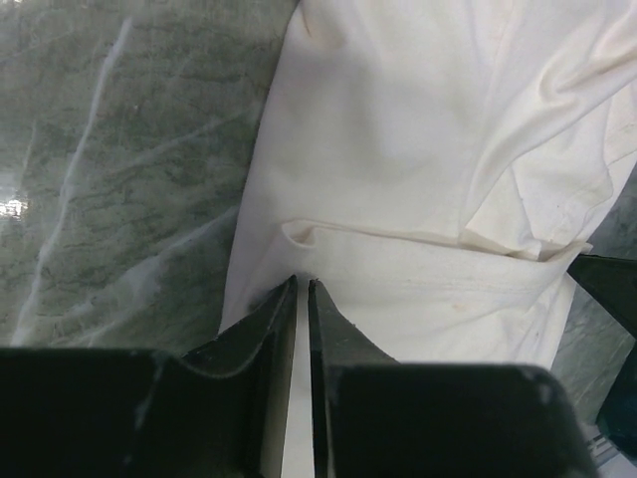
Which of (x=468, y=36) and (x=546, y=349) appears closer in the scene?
(x=468, y=36)

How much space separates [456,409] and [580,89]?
204 millimetres

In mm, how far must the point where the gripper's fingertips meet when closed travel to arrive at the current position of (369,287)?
34

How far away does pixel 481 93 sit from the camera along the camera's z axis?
0.510ft

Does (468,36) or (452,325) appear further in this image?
(452,325)

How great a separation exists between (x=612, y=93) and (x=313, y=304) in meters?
0.19

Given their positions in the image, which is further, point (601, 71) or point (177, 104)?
point (601, 71)

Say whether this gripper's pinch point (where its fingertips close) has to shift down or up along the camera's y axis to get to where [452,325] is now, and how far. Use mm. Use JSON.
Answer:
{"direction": "down", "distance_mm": 26}

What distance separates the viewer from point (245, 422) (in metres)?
0.07

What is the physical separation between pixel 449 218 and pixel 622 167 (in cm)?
14.1

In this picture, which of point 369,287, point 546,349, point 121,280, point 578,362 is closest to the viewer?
point 121,280

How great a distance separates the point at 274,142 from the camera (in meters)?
0.13

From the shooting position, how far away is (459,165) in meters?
0.17

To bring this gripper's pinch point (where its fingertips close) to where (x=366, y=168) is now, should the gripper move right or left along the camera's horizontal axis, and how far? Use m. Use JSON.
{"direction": "right", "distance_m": 0.025}

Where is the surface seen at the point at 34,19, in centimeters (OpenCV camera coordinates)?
(-6.6, -5.2, 9.0)

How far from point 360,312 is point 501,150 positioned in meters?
0.10

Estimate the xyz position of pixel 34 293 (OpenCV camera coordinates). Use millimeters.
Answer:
(-82, 15, 111)

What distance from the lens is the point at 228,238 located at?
0.446ft

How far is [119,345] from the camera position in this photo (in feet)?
0.43

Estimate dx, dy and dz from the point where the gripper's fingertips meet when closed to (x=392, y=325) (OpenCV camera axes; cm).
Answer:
(4.2, 2.2, 3.7)

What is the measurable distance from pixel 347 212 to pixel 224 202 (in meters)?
0.05

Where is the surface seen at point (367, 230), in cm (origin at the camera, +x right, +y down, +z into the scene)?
(2.1, -0.5, 16.0)

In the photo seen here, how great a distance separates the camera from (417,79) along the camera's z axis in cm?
13.9

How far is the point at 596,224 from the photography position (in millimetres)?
241

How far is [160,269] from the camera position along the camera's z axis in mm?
128

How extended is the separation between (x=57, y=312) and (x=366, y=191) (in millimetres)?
112

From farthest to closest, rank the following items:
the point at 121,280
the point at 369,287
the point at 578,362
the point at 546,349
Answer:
the point at 578,362
the point at 546,349
the point at 369,287
the point at 121,280
